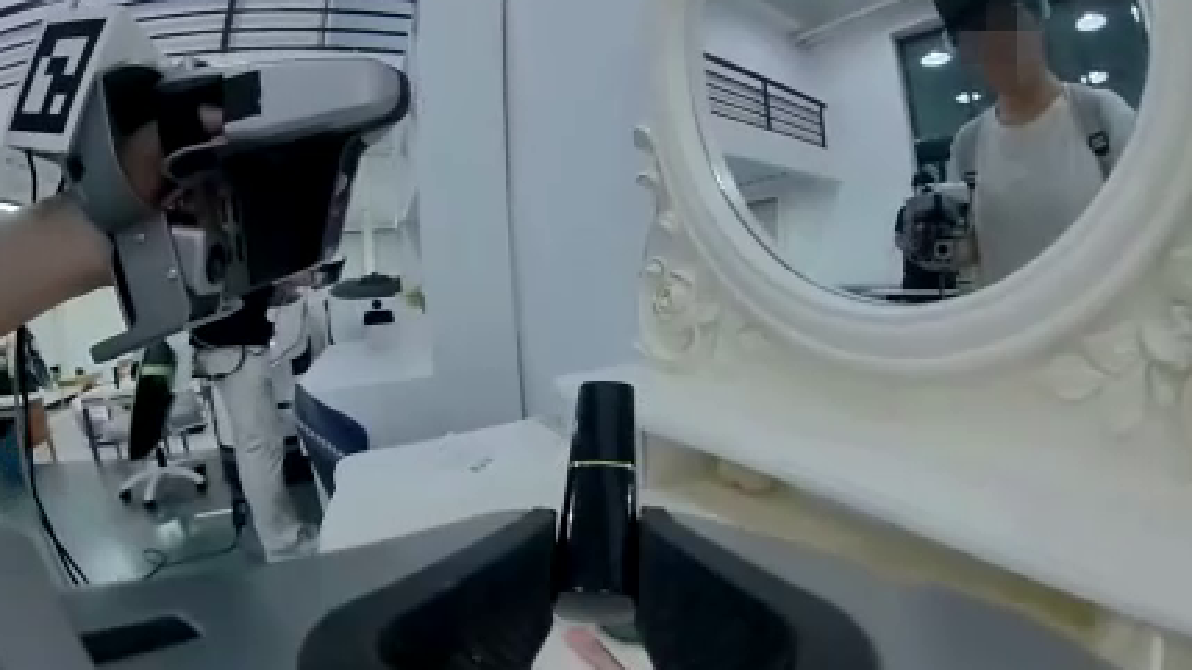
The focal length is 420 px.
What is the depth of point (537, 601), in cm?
9.0
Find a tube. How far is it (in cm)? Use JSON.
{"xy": [601, 487], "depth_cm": 10.6}
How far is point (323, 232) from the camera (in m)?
0.195
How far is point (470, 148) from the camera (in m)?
1.079
